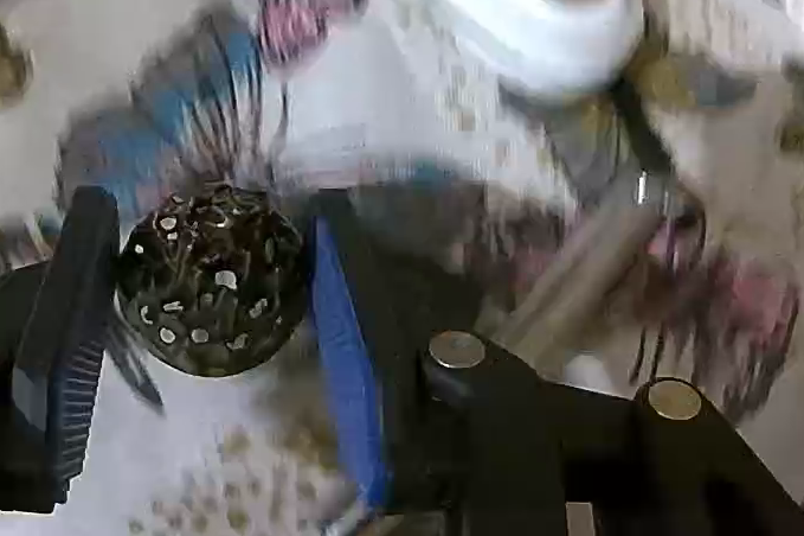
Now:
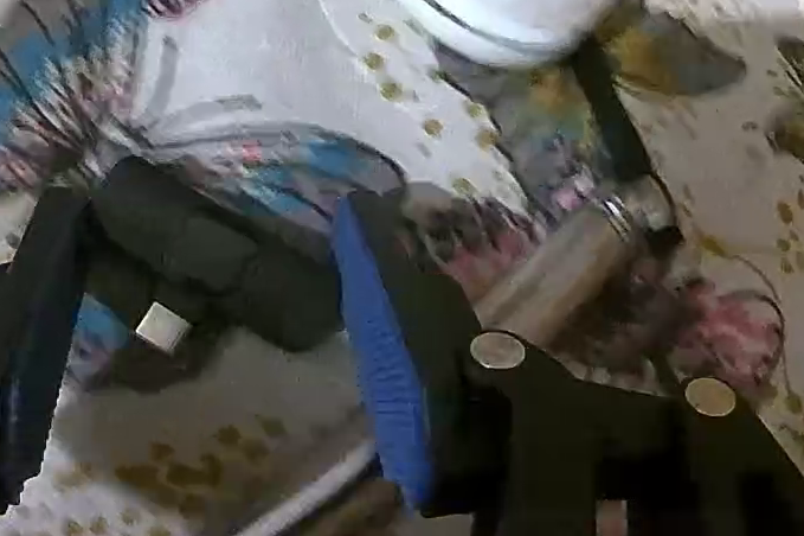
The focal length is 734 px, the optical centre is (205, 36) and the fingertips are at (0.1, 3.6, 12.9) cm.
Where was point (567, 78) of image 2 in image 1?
[607, 105]
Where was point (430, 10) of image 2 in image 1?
[494, 55]
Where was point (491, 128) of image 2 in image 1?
[549, 149]
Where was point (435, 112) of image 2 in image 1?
[503, 138]
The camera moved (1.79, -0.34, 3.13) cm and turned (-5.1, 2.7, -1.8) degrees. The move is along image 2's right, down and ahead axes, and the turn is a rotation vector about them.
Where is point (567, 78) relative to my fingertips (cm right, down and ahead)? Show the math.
In image 1: (607, 105)
Lens distortion: too large to triangulate
Depth by eye ≈ 14.2 cm
Right of the camera ≈ 7.7 cm
Down from the camera ≈ 0.9 cm
From the fingertips = (right, down, depth) − fingertips = (7.7, 0.9, 14.2) − (0.1, 3.6, 12.9) = (7.6, -2.7, 1.3) cm
Between the fingers? no
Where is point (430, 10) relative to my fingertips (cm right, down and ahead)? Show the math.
In image 1: (494, 55)
Lens distortion: too large to triangulate
Depth by eye ≈ 14.1 cm
Right of the camera ≈ 4.5 cm
Down from the camera ≈ -0.5 cm
From the fingertips = (right, down, depth) − fingertips = (4.5, -0.5, 14.1) − (0.1, 3.6, 12.9) = (4.4, -4.1, 1.2) cm
Between the fingers? no
